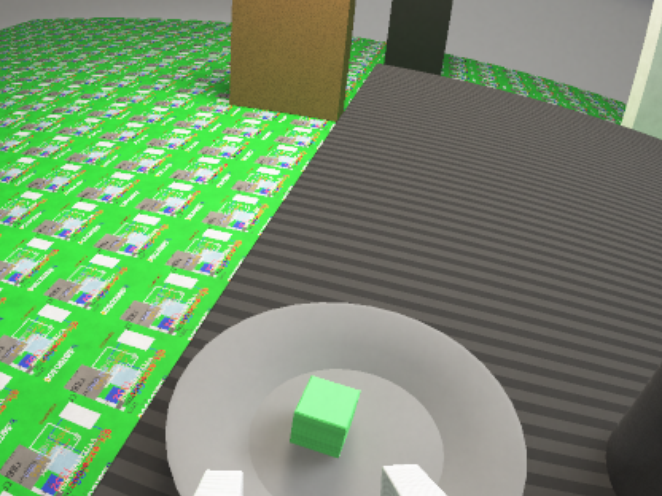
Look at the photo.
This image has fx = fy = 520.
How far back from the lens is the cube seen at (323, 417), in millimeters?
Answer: ~198 mm
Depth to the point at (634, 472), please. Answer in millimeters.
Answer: ~198 mm
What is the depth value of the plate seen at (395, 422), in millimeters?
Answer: ~228 mm
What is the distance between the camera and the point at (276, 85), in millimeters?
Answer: ~2303 mm
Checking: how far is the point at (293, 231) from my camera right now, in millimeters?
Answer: ~361 mm
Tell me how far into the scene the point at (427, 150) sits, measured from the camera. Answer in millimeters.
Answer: ~525 mm
